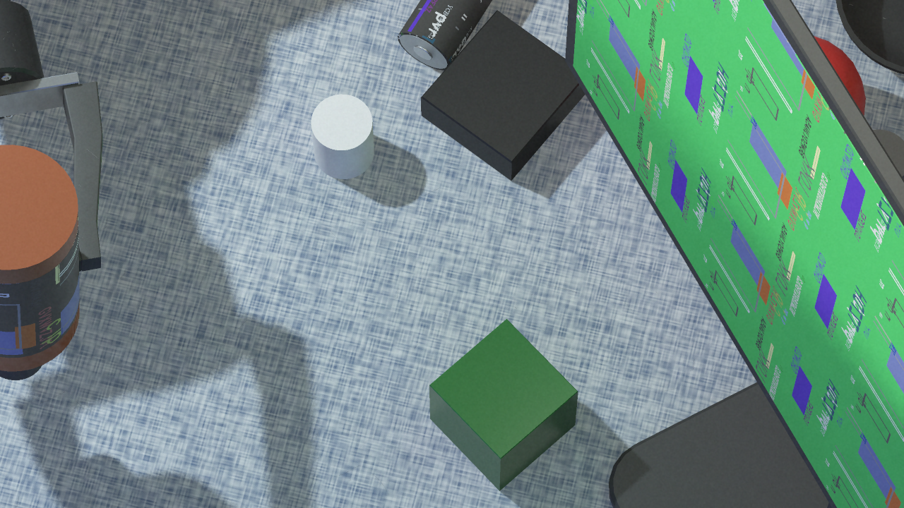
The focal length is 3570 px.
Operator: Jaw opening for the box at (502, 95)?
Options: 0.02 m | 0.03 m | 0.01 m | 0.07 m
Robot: 0.07 m
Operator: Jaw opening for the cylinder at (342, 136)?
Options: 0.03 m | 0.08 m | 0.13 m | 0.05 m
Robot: 0.03 m
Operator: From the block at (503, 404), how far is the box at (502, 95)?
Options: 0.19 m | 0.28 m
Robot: 0.19 m
